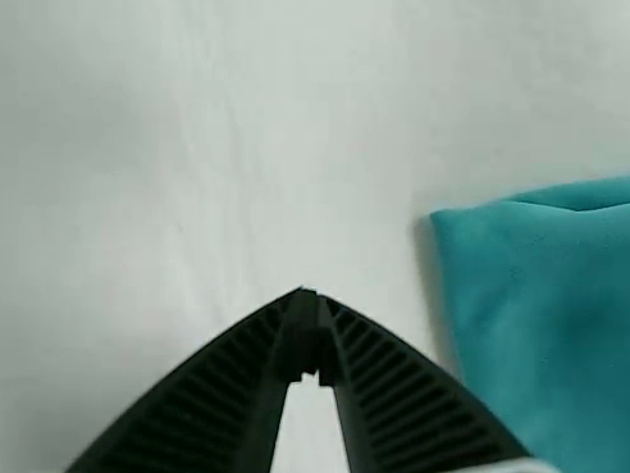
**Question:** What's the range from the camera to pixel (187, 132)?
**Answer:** 197 mm

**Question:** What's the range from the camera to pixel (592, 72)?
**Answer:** 186 mm

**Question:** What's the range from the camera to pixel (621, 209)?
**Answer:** 192 mm

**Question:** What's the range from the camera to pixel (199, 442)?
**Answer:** 88 mm

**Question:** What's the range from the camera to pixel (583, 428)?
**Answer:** 219 mm

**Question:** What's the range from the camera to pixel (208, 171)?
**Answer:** 201 mm

